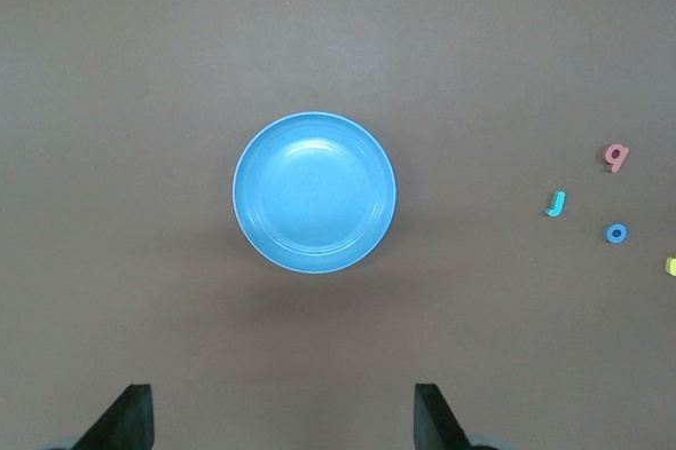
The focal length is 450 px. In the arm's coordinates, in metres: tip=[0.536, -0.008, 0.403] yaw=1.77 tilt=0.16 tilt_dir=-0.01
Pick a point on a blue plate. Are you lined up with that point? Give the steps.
Blue plate: at (313, 181)
Spot straight below the gripper: (315, 198)
Gap right in the image ≈ -0.002 m
Gap up in the image ≈ 0.022 m
Image right, in the arm's axes = (cos(yaw), sin(yaw)) = (cos(1.77), sin(1.77)) = (-0.198, 0.980)
Image up, in the arm's axes = (-sin(yaw), cos(yaw)) = (-0.980, -0.198)
Move = gap right * image right + gap up * image up = -0.002 * (-0.198, 0.980) + 0.022 * (-0.980, -0.198) = (-0.021, -0.006) m
Goal = tip + move = (0.536, -0.008) + (-0.021, -0.006) = (0.515, -0.014) m
Length of the move = sqrt((-0.021)^2 + (-0.006)^2) = 0.022 m
Lined up (within 0.02 m)? 0.022 >= 0.02, so no
